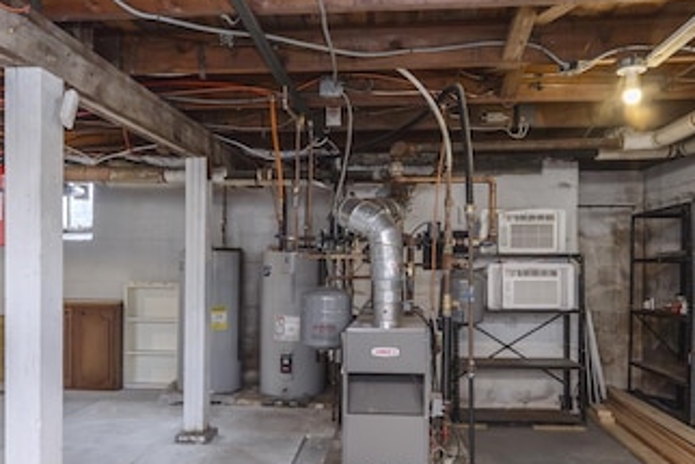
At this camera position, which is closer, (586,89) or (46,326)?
(46,326)

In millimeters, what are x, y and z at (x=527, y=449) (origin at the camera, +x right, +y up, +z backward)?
(1305, -1589, -4107)

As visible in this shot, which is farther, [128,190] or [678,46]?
[128,190]

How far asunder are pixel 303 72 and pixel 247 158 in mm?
2336

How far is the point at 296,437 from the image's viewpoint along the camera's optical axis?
4268 mm

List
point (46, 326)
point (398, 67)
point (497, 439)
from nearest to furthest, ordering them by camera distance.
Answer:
point (46, 326), point (398, 67), point (497, 439)

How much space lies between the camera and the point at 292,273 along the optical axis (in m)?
5.03

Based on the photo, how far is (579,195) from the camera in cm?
565

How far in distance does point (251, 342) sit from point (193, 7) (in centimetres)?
418

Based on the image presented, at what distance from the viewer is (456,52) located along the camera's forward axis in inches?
114

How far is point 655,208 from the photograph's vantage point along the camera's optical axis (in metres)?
5.07

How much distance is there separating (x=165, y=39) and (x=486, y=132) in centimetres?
271

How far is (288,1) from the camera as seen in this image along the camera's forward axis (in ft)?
7.52

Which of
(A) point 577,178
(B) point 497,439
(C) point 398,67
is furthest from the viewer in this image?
(A) point 577,178

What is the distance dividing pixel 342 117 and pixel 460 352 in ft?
8.37

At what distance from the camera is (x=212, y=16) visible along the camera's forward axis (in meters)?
2.63

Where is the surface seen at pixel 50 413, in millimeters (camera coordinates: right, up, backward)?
(-1209, -741, -2286)

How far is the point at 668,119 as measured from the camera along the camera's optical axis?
4.49 m

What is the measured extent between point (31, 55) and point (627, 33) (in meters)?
2.65

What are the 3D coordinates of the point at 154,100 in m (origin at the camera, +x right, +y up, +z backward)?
(-1.14, 0.77, -3.42)

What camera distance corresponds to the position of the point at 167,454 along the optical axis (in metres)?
3.84

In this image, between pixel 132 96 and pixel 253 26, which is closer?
pixel 253 26

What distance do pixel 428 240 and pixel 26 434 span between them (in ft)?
9.05
